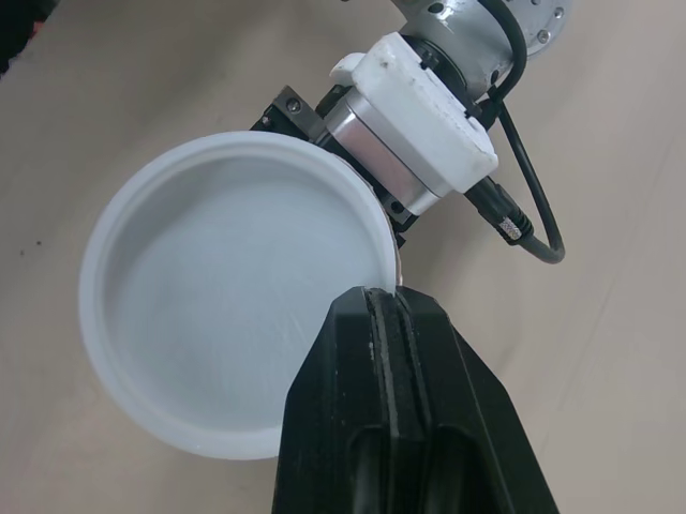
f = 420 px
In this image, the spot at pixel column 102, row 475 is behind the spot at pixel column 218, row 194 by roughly 110 millimetres.
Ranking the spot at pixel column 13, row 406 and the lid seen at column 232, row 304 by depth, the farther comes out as the spot at pixel column 13, row 406.
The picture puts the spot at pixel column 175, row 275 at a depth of 105 millimetres.
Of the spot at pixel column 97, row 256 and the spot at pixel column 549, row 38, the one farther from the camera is the spot at pixel column 549, row 38.
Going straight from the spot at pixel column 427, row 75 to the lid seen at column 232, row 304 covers 83 millimetres.
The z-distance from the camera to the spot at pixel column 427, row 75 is 118 millimetres.
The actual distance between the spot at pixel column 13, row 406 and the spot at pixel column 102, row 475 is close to 56 millimetres.
